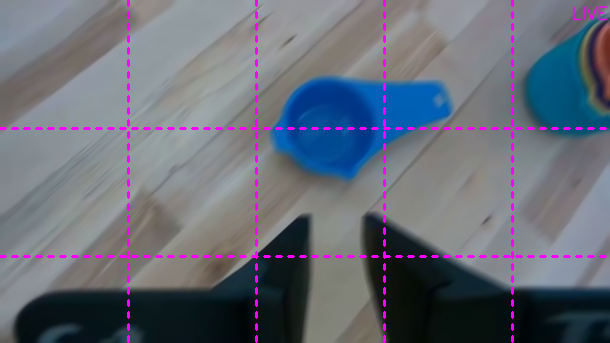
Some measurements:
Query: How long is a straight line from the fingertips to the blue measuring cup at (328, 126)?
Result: 13.5 centimeters.
